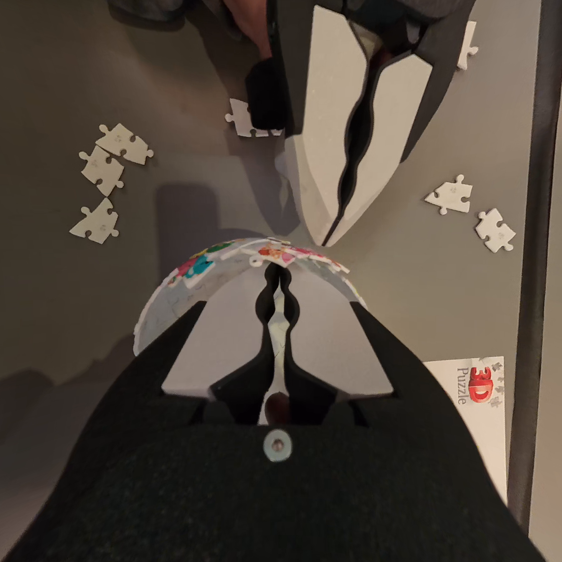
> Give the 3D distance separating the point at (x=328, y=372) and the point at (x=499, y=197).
Approximately 25.1 centimetres
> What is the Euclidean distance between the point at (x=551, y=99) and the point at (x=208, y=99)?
Approximately 29.8 centimetres
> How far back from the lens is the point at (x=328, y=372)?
Approximately 6.8 centimetres
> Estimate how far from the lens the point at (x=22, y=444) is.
Approximately 20.2 centimetres
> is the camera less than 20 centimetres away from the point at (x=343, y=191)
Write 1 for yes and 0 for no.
1
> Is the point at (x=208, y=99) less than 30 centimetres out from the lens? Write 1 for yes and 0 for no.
1
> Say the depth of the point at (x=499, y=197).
Approximately 21.0 centimetres
